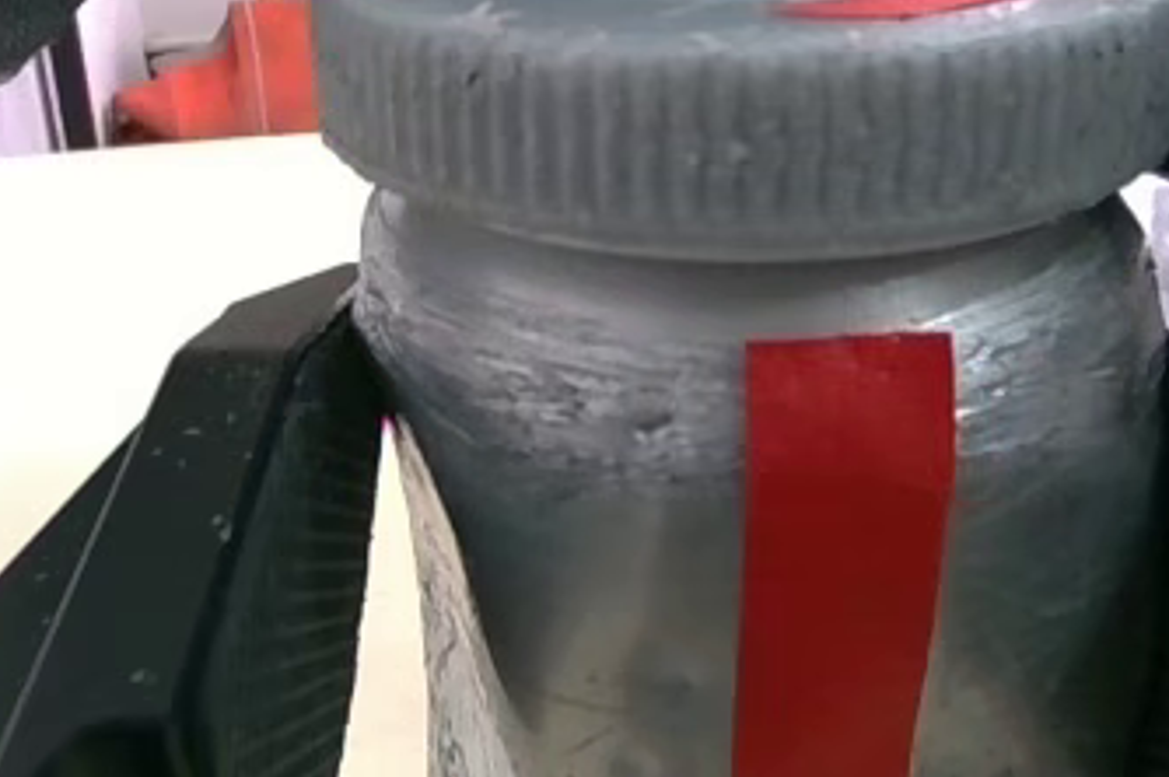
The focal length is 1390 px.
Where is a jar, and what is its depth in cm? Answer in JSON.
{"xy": [694, 134], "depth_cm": 6.2}
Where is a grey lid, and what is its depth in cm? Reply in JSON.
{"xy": [568, 64], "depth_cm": 6.3}
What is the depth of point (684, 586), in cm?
6.9
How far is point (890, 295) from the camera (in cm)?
6.7
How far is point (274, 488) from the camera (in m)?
0.074
